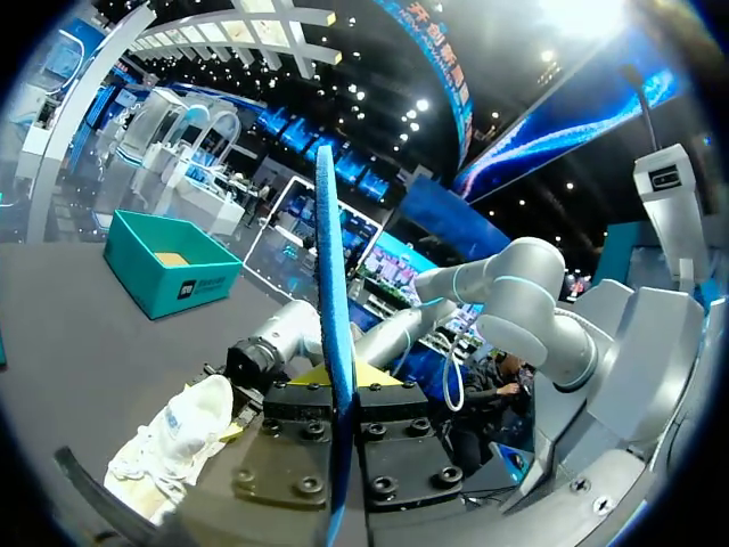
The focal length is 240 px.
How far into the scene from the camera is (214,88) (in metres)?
4.88

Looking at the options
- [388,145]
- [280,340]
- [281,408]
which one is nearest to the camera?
[281,408]

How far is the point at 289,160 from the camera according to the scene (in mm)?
6179

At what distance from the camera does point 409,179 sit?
6147 mm

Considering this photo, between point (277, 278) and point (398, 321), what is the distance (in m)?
3.72

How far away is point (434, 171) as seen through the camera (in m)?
5.94

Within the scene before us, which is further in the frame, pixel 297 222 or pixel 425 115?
pixel 297 222

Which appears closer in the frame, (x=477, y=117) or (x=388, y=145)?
(x=477, y=117)

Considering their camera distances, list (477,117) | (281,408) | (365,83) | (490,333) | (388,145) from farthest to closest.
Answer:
(388,145)
(365,83)
(477,117)
(490,333)
(281,408)

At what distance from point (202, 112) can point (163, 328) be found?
19.609ft

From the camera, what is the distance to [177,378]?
327 millimetres

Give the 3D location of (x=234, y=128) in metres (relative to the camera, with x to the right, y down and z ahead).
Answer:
(-3.038, -3.594, 4.649)

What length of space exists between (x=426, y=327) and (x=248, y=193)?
5826mm

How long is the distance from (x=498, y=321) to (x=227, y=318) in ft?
2.26

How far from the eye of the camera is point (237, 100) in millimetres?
5432

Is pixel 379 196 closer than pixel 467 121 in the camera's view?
No

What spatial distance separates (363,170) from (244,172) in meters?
3.33

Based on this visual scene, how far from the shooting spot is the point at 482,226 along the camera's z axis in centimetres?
229.0

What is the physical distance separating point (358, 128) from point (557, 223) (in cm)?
599.7

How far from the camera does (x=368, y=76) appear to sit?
3963 mm

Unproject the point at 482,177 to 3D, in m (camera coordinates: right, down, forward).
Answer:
(3.050, -2.309, 4.935)

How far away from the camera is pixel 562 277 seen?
0.28 m

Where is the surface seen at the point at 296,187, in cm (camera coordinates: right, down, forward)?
(-165.1, -236.5, 627.0)
